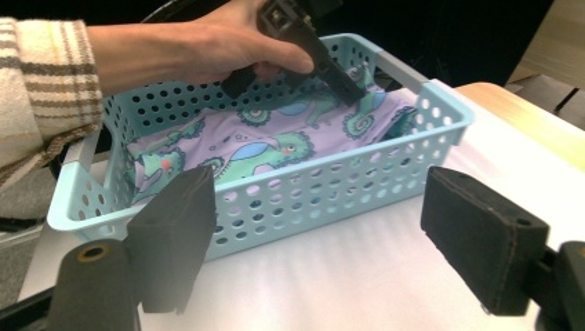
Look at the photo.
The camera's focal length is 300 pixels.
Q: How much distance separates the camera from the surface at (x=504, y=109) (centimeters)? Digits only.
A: 40.8
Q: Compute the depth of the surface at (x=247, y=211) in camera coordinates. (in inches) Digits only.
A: 8.3
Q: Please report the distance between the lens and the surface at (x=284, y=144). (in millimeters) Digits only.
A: 300
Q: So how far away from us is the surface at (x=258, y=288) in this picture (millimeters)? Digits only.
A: 222
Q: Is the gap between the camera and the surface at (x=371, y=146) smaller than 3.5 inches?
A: No
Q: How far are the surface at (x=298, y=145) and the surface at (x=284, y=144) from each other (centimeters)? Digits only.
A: 1.4
